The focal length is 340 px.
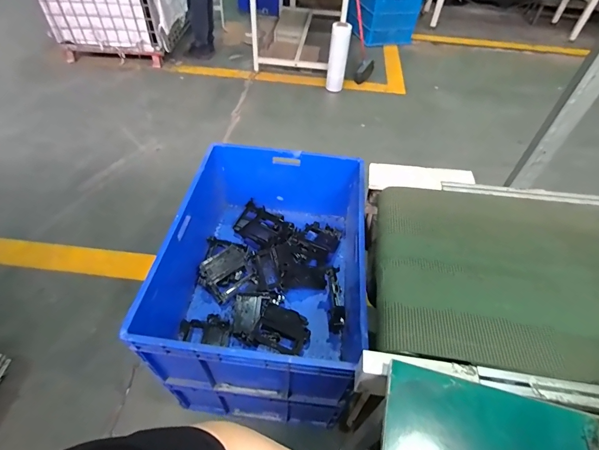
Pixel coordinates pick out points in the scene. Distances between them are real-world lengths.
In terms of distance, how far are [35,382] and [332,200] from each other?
56.58 inches

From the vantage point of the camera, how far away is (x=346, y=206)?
1455 millimetres

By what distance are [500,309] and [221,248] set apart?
95.4 centimetres

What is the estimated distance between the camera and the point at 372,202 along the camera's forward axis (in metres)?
1.05

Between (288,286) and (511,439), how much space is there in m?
0.81

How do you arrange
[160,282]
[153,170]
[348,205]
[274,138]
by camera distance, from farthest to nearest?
[274,138]
[153,170]
[348,205]
[160,282]

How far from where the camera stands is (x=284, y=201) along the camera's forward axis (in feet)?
4.83

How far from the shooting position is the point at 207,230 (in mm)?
1316

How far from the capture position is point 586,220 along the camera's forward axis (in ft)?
2.80

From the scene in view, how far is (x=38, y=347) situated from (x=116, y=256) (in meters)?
0.49

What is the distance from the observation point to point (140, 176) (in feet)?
6.65

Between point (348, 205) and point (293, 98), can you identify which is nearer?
point (348, 205)

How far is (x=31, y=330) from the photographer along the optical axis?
58.48 inches

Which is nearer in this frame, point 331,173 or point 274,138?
point 331,173

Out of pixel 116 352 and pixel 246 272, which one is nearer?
pixel 246 272

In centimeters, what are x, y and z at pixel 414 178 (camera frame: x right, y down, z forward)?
(34.1, -13.8, 99.8)

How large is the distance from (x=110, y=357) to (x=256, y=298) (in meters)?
0.77

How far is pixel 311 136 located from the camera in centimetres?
253.4

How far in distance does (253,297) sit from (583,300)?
0.92 meters

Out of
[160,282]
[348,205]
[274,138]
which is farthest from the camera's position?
[274,138]

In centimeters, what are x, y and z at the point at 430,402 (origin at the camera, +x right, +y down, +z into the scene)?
(22.4, 30.2, 57.4)

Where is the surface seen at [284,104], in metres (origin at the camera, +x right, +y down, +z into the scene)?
(-0.118, -0.959, 2.670)

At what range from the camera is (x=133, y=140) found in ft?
7.40
